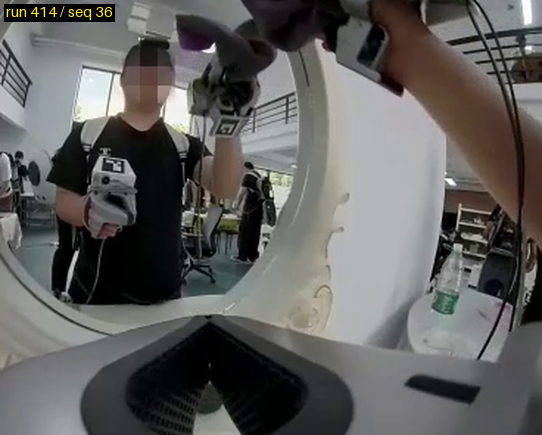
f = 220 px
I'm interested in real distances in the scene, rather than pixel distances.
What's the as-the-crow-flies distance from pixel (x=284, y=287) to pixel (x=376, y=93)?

47.8 centimeters

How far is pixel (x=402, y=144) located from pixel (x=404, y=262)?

44.8 centimeters

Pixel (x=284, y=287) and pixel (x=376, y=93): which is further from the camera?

pixel (x=376, y=93)

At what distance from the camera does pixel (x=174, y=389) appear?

7.1 centimeters

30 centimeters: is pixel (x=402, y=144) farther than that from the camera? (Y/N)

Y

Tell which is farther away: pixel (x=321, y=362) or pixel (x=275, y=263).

pixel (x=275, y=263)

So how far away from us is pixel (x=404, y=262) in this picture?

84.8 centimeters

